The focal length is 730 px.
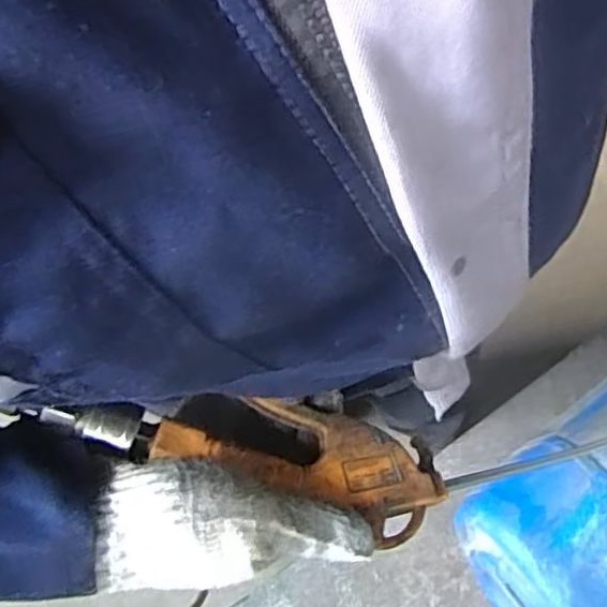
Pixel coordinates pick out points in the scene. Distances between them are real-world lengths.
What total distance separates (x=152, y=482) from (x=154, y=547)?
0.080ft

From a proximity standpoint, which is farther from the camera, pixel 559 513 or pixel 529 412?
pixel 529 412

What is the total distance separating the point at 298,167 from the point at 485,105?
4.2 centimetres

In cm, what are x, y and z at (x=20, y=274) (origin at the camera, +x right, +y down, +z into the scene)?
(-5.9, -0.6, 15.9)

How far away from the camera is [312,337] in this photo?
0.727 feet

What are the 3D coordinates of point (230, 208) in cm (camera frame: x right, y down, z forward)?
(-1.6, -2.0, 16.0)

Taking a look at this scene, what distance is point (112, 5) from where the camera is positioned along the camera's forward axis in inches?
5.01

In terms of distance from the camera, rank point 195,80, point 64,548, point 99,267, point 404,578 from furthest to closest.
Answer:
point 404,578 > point 64,548 > point 99,267 > point 195,80

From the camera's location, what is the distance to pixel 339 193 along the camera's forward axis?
0.17 metres

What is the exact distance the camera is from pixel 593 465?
53.9 centimetres

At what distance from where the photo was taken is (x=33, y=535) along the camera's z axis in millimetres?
270

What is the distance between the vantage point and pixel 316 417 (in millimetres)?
347

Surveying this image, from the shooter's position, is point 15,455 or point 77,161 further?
point 15,455

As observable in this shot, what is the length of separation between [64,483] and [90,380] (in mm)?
104

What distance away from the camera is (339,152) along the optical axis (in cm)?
16.3

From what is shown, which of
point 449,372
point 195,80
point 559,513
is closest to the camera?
point 195,80

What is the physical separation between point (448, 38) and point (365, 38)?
0.053 ft

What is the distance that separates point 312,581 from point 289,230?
659mm

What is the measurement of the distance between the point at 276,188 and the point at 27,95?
0.05m

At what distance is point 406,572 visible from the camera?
0.75m

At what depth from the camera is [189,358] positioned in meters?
0.20

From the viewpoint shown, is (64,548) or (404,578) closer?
(64,548)

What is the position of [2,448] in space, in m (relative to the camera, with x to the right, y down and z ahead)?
(-0.112, 0.055, 0.282)
